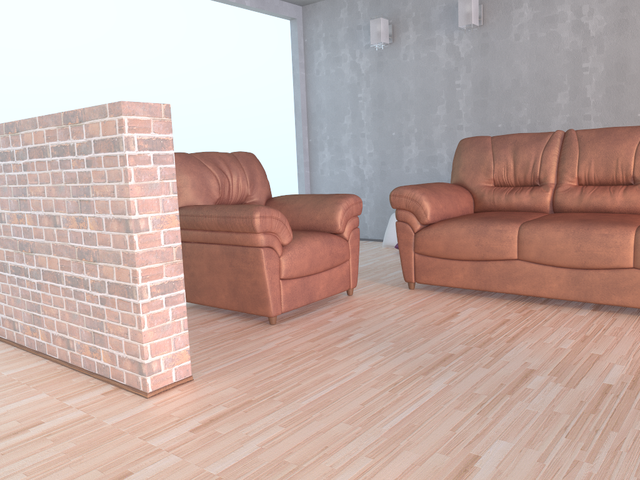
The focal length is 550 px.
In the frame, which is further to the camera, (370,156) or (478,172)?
(370,156)

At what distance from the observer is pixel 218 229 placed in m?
2.87

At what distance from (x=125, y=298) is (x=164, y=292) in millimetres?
135

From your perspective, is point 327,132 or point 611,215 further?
point 327,132

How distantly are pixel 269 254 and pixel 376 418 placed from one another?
1.20m

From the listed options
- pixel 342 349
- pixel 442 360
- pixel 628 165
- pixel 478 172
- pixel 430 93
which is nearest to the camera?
pixel 442 360

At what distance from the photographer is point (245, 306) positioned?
292 centimetres

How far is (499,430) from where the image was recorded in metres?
1.67

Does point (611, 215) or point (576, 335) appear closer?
point (576, 335)

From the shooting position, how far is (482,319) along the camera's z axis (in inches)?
110

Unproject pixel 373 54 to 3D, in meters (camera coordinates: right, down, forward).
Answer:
(0.52, -1.82, 5.41)

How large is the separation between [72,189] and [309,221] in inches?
59.1

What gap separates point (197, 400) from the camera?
1.98 metres

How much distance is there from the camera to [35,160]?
2.31 meters

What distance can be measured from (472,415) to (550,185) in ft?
7.18

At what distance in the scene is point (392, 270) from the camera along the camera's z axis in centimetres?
415

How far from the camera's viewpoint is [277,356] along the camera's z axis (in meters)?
2.39

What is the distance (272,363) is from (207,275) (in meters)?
0.90

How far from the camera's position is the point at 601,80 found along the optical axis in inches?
166

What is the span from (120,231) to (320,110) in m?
4.22

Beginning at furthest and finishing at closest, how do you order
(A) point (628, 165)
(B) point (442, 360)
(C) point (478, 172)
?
(C) point (478, 172), (A) point (628, 165), (B) point (442, 360)

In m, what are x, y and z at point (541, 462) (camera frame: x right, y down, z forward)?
(0.59, 0.60, 1.49)

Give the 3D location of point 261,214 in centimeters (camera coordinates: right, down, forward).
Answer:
(-29, -12, 271)
